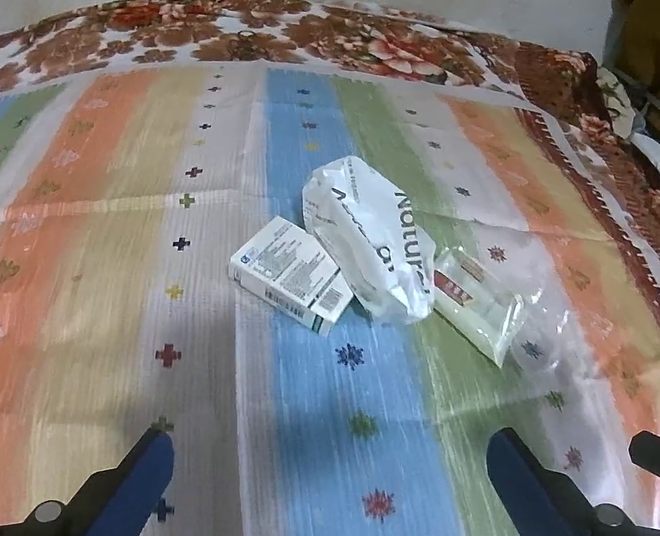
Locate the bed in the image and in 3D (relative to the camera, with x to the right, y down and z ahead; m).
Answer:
(7,300), at (-0.300, 0.017, 0.271)

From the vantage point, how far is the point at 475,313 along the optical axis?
0.329 meters

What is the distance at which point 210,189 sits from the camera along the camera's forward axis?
0.402m

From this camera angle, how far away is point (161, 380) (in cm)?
25.7

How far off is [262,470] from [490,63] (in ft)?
3.382

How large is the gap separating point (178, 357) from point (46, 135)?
44.7 cm

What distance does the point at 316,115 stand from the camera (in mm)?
553

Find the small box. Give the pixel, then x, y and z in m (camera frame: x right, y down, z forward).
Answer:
(289, 281), at (-0.032, 0.011, 0.308)

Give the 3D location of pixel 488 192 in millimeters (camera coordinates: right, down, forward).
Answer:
(220, -111, 508)

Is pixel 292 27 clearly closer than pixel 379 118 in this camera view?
No

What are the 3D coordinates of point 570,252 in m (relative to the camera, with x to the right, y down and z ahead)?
(0.327, -0.032, 0.462)

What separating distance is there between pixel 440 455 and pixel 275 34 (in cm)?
85.7

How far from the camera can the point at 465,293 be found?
1.106 ft

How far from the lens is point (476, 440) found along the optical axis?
26.8 centimetres

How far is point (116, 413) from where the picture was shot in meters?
0.232

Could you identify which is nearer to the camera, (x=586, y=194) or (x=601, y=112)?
(x=586, y=194)

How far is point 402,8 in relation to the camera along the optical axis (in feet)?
2.912

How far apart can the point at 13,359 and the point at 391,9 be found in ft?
3.568

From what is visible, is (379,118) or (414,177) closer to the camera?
(414,177)
